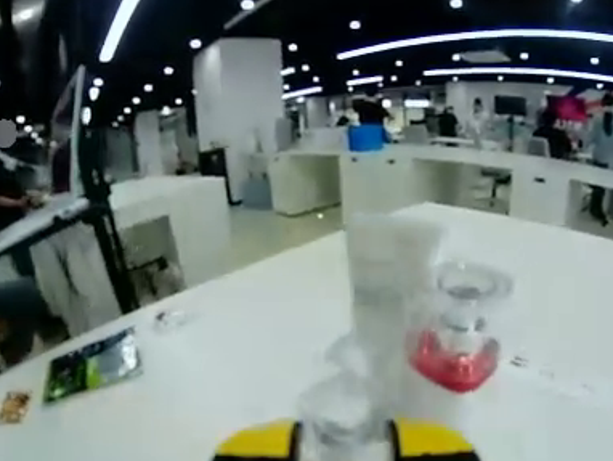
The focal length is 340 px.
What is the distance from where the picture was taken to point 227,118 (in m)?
4.29

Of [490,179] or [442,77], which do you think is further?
[442,77]

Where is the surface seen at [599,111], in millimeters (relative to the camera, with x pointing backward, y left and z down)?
(-2505, -3152, -1490)

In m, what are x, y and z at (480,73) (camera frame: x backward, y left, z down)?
(-5.077, -3.038, -3.002)

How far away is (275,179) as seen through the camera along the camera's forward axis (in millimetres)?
3791

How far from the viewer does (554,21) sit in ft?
9.27

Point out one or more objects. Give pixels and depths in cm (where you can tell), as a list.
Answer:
- red-collared bottle (453, 334): 13.4 cm
- tube (385, 275): 16.3 cm
- clear bottle (344, 453)

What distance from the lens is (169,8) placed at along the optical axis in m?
3.08

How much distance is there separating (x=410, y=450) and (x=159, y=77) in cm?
623.3

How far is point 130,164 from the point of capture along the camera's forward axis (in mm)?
4984

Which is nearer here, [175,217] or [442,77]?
[175,217]

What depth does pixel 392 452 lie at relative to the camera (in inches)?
3.31

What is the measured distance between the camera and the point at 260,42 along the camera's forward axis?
14.231ft

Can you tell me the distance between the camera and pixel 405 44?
4.65 meters

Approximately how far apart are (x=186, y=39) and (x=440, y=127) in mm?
4127

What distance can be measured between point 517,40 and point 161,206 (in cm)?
552.4

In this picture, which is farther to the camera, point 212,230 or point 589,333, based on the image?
point 212,230

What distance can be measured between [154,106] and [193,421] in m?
5.95
